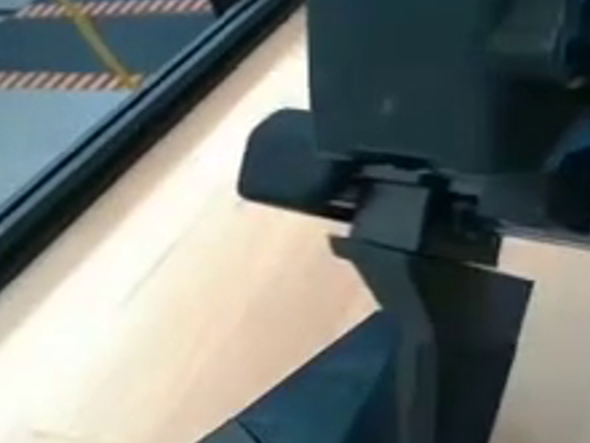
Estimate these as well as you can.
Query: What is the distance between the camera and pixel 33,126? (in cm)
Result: Depth: 269 centimetres.
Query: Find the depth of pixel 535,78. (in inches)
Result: Depth: 5 inches.
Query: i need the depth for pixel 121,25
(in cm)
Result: Maybe 320 centimetres.
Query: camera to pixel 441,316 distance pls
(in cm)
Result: Pixel 441,316 sits about 21 centimetres away.
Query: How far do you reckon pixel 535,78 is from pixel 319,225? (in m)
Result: 0.23 metres
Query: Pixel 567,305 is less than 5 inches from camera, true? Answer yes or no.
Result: no
